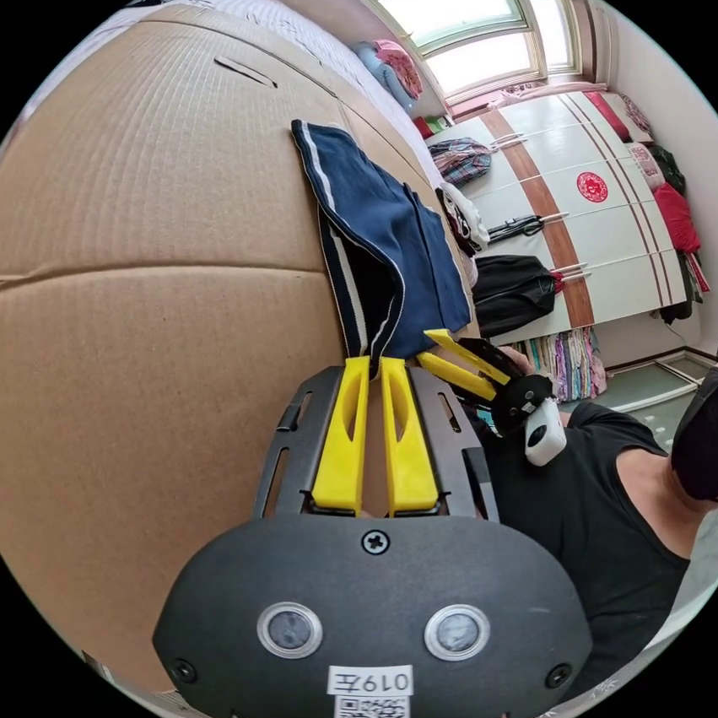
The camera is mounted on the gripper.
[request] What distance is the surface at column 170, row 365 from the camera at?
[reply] 6.1 in
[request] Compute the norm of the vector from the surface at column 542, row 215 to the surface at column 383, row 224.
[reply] 136.6 in
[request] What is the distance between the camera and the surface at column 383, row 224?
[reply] 17.8 in
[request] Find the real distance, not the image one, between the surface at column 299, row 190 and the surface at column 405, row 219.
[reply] 13.4 in
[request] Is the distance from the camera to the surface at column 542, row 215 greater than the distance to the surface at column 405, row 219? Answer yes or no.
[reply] yes
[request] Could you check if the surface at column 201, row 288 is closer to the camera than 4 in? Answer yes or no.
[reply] no
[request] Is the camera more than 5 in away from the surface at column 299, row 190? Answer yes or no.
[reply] yes
